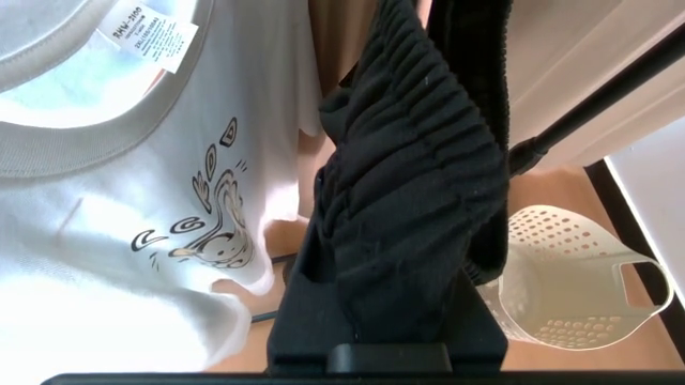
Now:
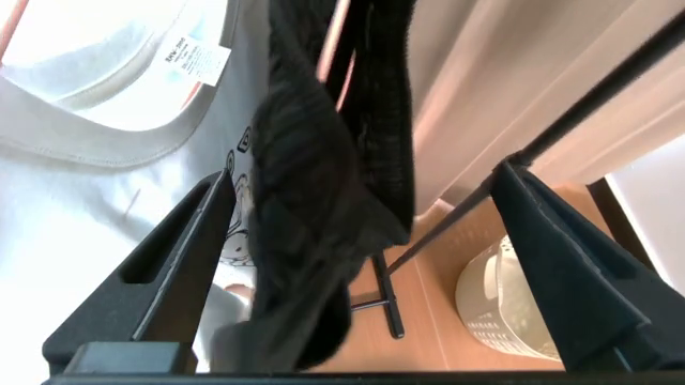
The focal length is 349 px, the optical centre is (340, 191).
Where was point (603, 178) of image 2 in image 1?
[602, 159]
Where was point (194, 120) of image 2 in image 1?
[157, 112]
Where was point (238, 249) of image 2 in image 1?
[220, 253]
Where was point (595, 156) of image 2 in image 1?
[596, 138]
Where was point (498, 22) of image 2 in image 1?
out of view
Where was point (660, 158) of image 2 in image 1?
[661, 140]
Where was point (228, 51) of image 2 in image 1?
[195, 29]
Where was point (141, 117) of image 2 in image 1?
[75, 110]
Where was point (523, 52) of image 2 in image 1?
[533, 28]
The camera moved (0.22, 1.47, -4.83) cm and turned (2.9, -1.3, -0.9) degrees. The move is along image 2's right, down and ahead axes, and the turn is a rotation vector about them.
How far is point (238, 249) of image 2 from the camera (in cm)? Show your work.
In image 1: (220, 253)
Lens distortion: small
Without the rotation = (220, 253) rotated by (-2.9, 1.3, 0.9) degrees = (227, 269)
Shift in y = 269 − 249 = 20 px
Pixels from centre = 269 − 191 = 78 px
Depth = (focal length × move down − pixels from centre × move ahead) / shift = (349 × 1.47 − 78 × (-4.83)) / 20 = (513.03 − (-376.74)) / 20 = 889.77 / 20 = 44.5 cm
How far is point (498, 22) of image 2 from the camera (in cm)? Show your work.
In image 1: out of view, so can't triangulate
Depth by eye ≈ 53.3 cm
